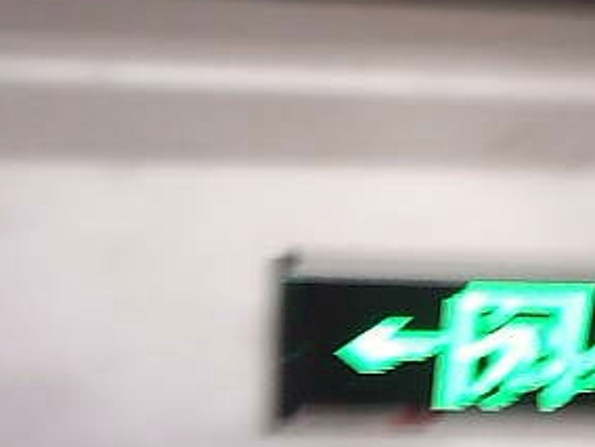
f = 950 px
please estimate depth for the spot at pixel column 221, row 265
42.1 centimeters
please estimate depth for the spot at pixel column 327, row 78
37.5 centimeters
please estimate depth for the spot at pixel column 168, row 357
44.5 centimeters
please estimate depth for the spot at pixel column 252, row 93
37.8 centimeters
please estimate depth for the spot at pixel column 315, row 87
37.7 centimeters
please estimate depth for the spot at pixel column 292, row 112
38.3 centimeters
